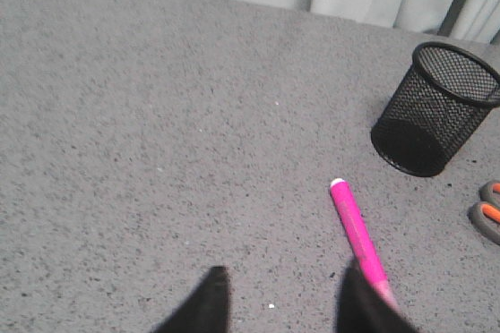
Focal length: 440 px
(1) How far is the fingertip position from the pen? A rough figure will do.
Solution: 24 centimeters
